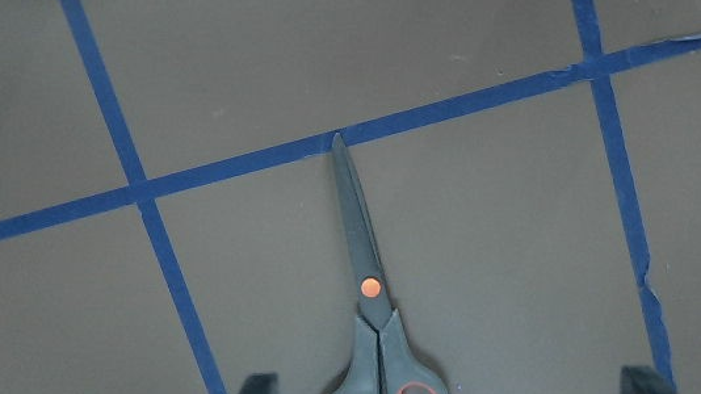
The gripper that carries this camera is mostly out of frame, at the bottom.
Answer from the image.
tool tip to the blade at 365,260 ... 156 millimetres
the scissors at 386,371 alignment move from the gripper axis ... 21 millimetres left, 63 millimetres down
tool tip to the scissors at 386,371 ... 166 millimetres
